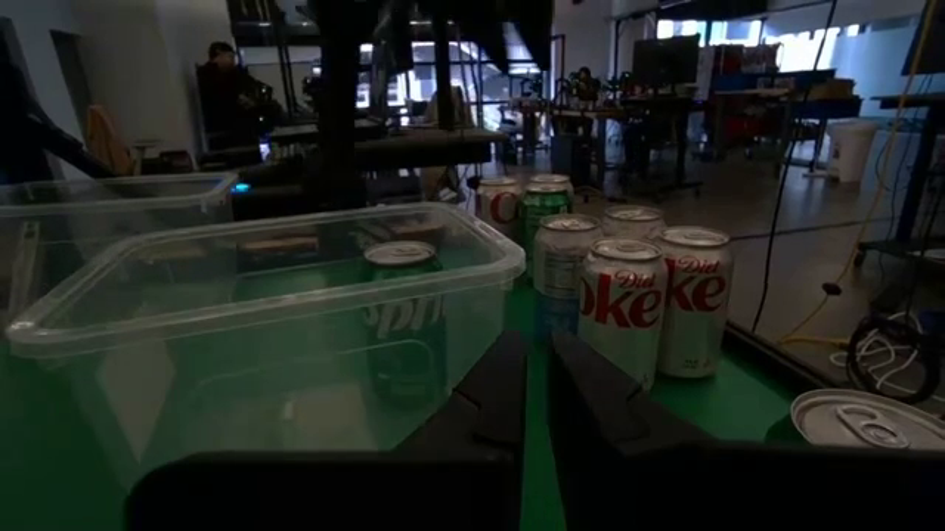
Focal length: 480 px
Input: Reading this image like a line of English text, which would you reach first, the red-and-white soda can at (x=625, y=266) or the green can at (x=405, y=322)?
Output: the green can
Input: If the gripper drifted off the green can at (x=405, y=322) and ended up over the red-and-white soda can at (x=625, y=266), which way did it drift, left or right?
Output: right
